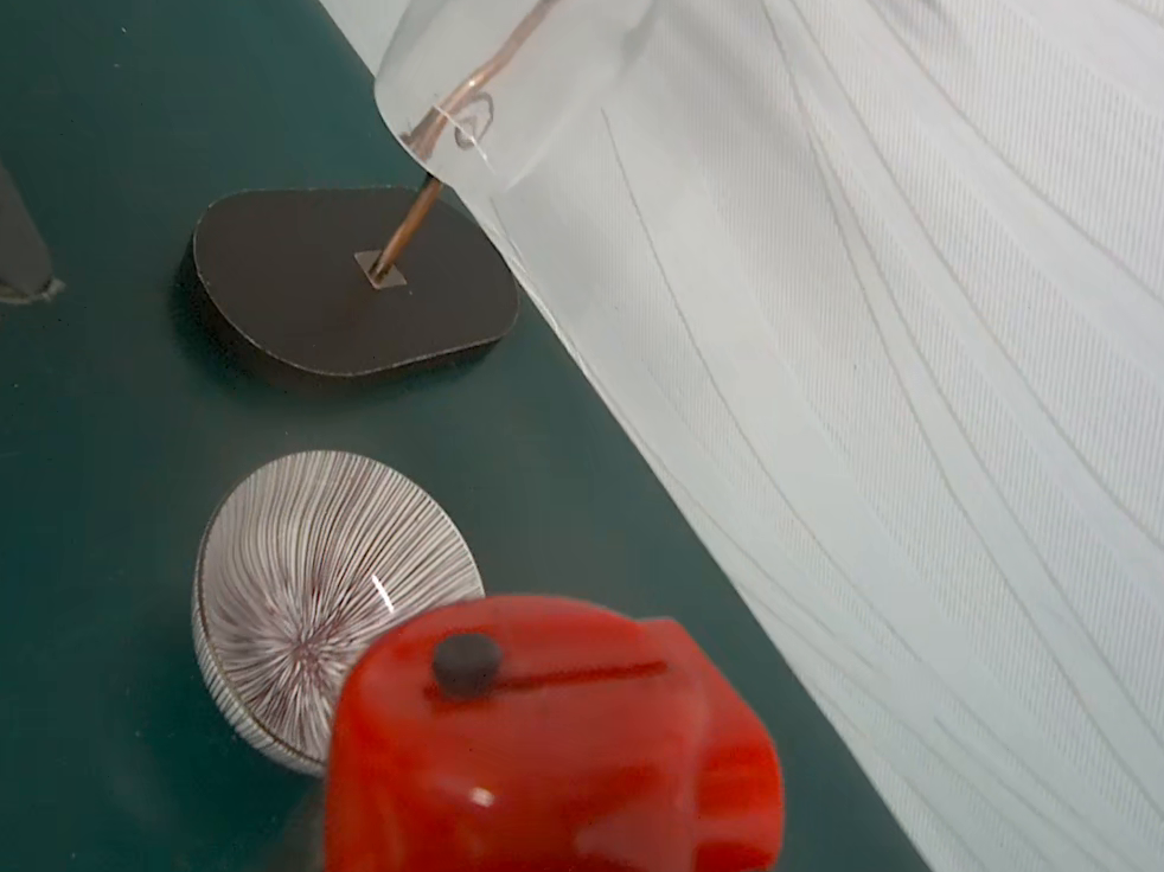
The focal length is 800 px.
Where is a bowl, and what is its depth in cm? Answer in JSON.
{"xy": [309, 563], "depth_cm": 32.1}
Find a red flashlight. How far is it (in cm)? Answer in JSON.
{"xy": [507, 747], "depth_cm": 7.0}
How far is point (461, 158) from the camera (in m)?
0.268
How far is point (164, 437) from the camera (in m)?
0.351
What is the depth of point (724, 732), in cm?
7.9
